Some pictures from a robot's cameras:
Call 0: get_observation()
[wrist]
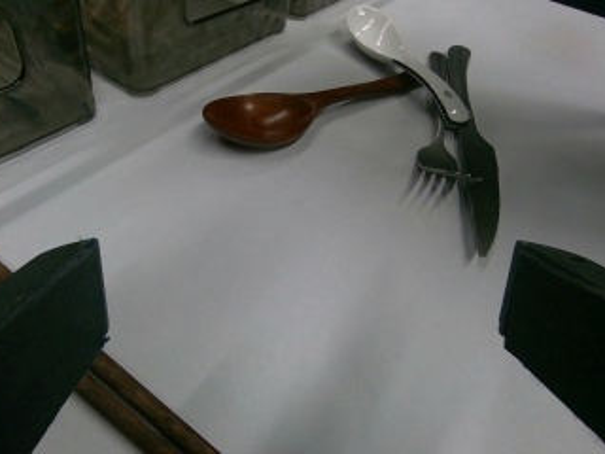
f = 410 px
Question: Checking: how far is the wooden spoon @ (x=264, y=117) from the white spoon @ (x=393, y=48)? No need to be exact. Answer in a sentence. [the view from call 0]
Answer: The direct distance between the wooden spoon @ (x=264, y=117) and the white spoon @ (x=393, y=48) works out to 15 cm.

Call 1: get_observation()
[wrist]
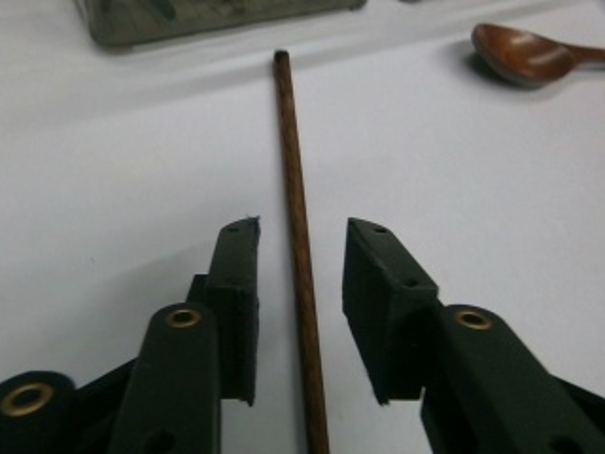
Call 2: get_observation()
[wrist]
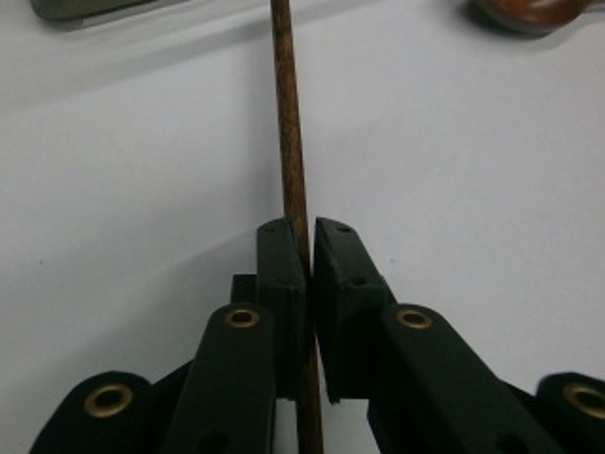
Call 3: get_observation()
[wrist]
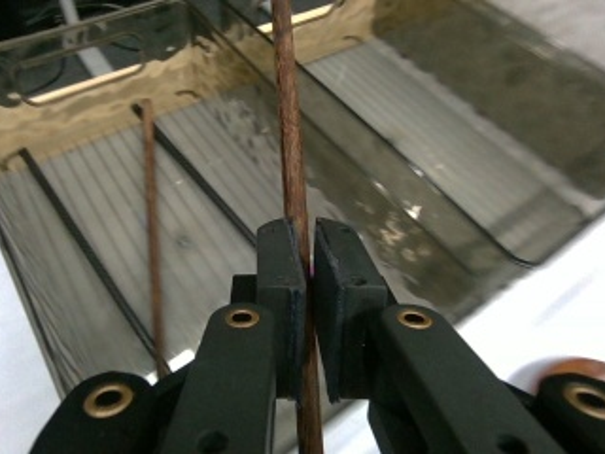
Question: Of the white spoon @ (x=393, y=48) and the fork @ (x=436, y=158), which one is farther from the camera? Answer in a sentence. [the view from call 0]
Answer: Of the fork @ (x=436, y=158) and the white spoon @ (x=393, y=48), the more distant from the viewpoint is the white spoon.

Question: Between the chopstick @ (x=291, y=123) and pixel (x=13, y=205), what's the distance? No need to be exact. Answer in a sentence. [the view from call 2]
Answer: Measured in 3D, the distance from the chopstick @ (x=291, y=123) to pixel (x=13, y=205) is 9 cm.

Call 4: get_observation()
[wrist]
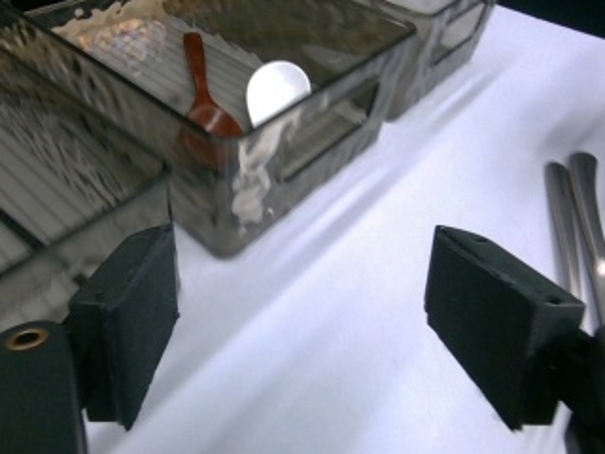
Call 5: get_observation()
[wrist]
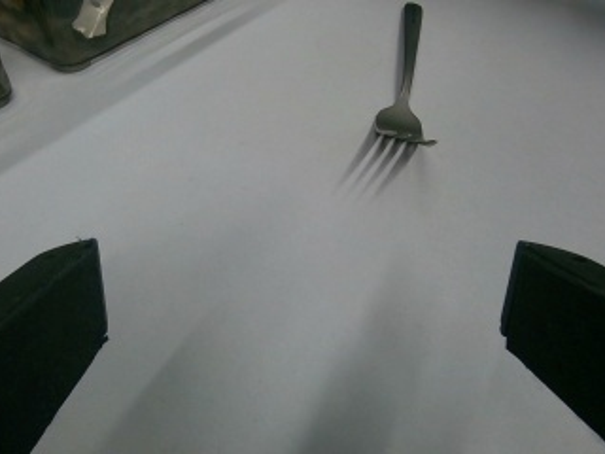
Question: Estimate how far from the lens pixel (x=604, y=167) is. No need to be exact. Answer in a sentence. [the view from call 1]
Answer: The estimated depth of pixel (x=604, y=167) from the camera is 21 cm.

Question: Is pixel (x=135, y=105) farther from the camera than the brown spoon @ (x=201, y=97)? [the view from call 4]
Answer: Nope.

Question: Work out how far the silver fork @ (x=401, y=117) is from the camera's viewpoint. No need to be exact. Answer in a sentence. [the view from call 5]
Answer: From where the picture was taken, the silver fork @ (x=401, y=117) is about 21 cm away.

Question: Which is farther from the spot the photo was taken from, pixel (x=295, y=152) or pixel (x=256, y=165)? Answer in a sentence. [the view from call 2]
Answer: Measured from the camera, the farther of pixel (x=295, y=152) and pixel (x=256, y=165) is pixel (x=256, y=165).

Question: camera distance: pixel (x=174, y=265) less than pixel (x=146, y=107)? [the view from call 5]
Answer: Yep.

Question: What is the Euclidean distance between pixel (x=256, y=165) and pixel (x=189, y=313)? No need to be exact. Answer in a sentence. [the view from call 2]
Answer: The real-world distance between pixel (x=256, y=165) and pixel (x=189, y=313) is approximately 6 cm.

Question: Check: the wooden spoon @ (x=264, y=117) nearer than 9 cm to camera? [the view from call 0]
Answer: Nope.

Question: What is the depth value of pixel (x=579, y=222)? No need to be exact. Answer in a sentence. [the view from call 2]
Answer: The distance between the lens and pixel (x=579, y=222) is 16 cm.

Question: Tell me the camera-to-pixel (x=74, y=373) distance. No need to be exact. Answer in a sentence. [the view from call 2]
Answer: The z-distance from the camera to pixel (x=74, y=373) is 10 cm.

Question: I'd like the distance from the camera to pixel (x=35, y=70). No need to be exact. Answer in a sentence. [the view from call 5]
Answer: Measured from the camera, pixel (x=35, y=70) is 18 cm away.

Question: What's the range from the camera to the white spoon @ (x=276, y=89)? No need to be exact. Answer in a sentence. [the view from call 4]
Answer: The white spoon @ (x=276, y=89) lies at roughly 28 cm from the camera.

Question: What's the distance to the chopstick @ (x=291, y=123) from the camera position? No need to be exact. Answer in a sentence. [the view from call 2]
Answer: The distance from the camera to the chopstick @ (x=291, y=123) is 12 cm.

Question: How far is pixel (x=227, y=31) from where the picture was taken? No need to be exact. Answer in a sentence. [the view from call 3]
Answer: From the lens, pixel (x=227, y=31) is about 28 cm away.

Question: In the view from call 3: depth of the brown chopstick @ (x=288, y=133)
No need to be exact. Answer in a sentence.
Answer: From the lens, the brown chopstick @ (x=288, y=133) is about 12 cm away.

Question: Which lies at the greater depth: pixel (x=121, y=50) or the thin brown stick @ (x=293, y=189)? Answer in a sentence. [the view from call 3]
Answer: Of pixel (x=121, y=50) and the thin brown stick @ (x=293, y=189), the one sitting further away is pixel (x=121, y=50).

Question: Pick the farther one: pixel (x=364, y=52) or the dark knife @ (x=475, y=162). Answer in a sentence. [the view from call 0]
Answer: Of pixel (x=364, y=52) and the dark knife @ (x=475, y=162), the one with the larger depth is pixel (x=364, y=52).

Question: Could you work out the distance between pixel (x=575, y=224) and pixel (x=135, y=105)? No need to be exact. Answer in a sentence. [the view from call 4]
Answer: From pixel (x=575, y=224) to pixel (x=135, y=105) it is 25 cm.

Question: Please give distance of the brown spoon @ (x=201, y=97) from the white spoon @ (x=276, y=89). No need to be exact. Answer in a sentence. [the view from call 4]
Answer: The actual distance between the brown spoon @ (x=201, y=97) and the white spoon @ (x=276, y=89) is close to 5 cm.

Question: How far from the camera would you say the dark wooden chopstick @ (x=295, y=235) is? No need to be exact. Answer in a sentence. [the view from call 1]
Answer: The depth of the dark wooden chopstick @ (x=295, y=235) is 15 cm.

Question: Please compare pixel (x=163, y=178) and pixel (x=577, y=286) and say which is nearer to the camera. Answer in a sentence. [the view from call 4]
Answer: Checking pixel (x=163, y=178) against pixel (x=577, y=286), the one with less depth is pixel (x=163, y=178).

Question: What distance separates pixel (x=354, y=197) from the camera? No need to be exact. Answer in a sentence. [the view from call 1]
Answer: The depth of pixel (x=354, y=197) is 16 cm.

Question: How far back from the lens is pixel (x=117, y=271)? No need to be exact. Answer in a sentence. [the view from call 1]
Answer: The camera is separated from pixel (x=117, y=271) by 12 cm.

